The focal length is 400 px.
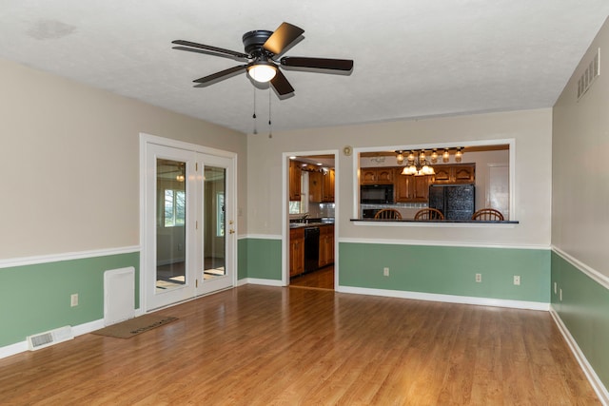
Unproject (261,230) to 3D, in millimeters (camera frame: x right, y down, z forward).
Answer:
(-710, 452, 6492)

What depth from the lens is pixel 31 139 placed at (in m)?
3.46

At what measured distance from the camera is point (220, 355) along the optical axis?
3387mm

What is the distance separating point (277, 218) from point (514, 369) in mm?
4012

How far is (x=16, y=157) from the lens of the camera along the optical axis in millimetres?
3352

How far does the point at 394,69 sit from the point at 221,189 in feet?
11.0

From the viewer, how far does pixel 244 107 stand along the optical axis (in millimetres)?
4805

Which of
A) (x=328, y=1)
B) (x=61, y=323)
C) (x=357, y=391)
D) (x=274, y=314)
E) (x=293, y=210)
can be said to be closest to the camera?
(x=328, y=1)

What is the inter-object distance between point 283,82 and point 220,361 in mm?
2279

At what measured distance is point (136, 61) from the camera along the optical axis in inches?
129

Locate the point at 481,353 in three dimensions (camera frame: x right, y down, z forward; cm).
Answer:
(154, 130, 344)

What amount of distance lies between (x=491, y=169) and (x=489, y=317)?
461 cm

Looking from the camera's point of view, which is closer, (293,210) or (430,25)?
(430,25)

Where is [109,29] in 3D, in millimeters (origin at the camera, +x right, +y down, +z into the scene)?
(-1320, -1181, 2686)

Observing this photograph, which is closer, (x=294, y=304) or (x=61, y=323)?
(x=61, y=323)

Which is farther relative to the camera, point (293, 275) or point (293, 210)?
point (293, 210)

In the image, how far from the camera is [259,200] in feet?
21.3

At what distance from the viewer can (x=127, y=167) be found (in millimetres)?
4402

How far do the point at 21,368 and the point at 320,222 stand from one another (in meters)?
6.03

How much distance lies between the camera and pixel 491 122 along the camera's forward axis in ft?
16.6

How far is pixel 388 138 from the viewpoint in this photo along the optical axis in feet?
18.5

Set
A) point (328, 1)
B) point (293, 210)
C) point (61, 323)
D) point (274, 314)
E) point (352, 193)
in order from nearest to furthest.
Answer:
point (328, 1)
point (61, 323)
point (274, 314)
point (352, 193)
point (293, 210)

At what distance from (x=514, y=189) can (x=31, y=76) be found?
5287 mm
